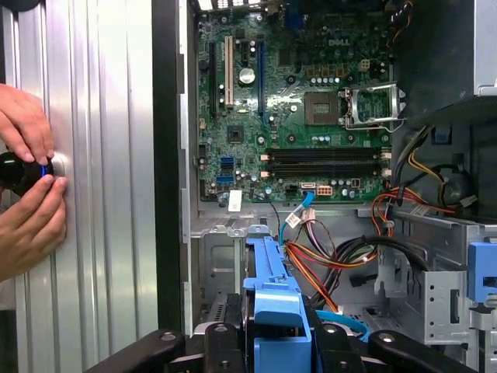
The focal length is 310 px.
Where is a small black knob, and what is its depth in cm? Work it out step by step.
Pixel: (19, 172)
Edge pixels: (19, 196), (27, 162)
Apparent size = √((27 - 19)² + (196 - 162)²) = 35 px
True size ≈ 4.5 cm
Distance = focal length · true size / apparent size = 310 · 4.5 / 35 = 39.9 cm
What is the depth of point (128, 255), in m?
0.42
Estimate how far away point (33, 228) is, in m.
0.38
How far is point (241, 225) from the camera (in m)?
0.31
